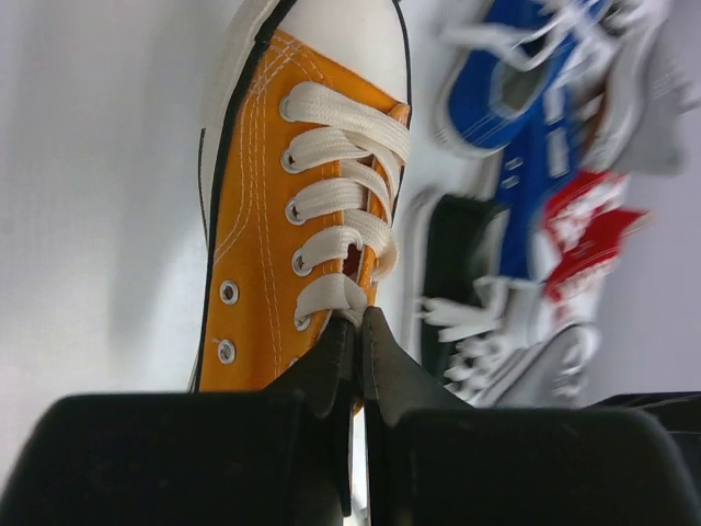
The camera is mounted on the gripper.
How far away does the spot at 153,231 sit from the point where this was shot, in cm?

24.0 cm

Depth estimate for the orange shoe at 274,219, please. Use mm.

144 mm

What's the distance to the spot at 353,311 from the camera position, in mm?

133 mm

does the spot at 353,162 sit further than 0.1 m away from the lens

yes

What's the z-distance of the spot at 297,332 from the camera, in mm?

143 mm

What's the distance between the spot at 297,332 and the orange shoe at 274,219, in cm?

3.9 cm

